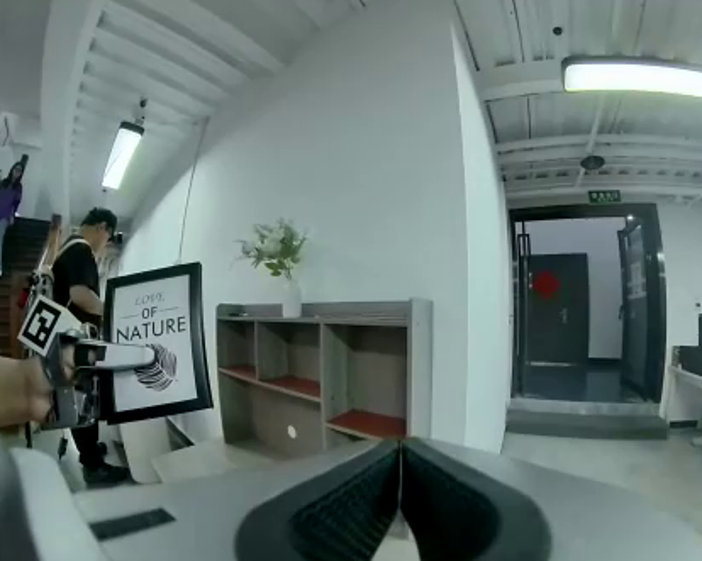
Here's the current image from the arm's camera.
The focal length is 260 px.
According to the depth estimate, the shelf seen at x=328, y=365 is 2.2 ft from the camera.
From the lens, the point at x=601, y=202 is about 5.6 ft away.
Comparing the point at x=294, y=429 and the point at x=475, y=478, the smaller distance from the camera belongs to the point at x=475, y=478.
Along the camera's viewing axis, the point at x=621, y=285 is 6.9 ft out.
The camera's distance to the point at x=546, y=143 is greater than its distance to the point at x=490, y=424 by 2.2 ft.
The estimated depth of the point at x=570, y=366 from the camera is 7.8 ft.
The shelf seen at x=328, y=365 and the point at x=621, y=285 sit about 11.9 ft from each other.
